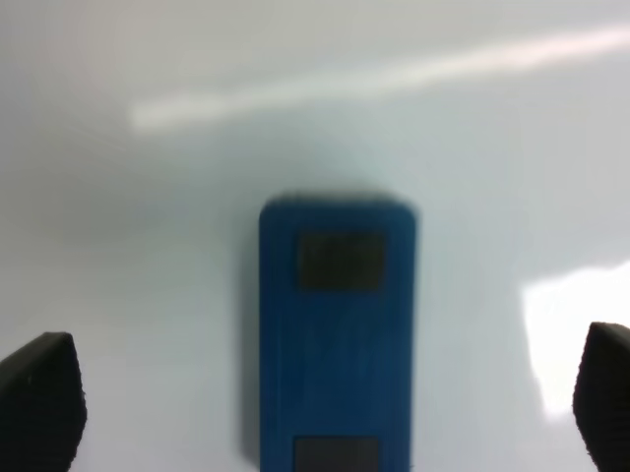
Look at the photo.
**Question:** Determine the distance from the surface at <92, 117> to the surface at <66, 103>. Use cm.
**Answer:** 0.9

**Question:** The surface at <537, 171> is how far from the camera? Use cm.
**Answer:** 20.9

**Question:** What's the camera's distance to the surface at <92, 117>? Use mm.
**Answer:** 206

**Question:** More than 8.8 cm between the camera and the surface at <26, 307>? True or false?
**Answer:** True.

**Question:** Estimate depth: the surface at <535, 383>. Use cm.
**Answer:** 21.8

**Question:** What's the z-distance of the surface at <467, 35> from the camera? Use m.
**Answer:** 0.207

